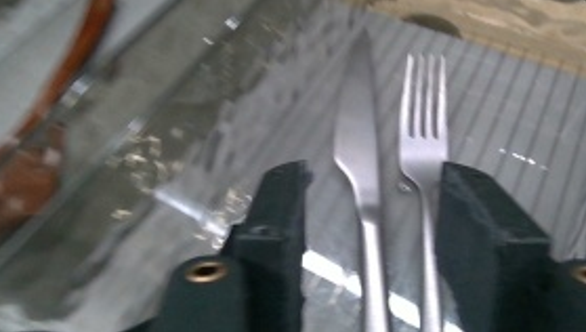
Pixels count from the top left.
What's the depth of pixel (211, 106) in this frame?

~7.2 in

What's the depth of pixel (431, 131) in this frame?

~8.9 in

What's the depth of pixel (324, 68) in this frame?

~10.1 in

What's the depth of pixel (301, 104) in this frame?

~9.7 in

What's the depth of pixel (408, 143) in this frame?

~8.7 in

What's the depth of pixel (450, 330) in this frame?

~6.9 in

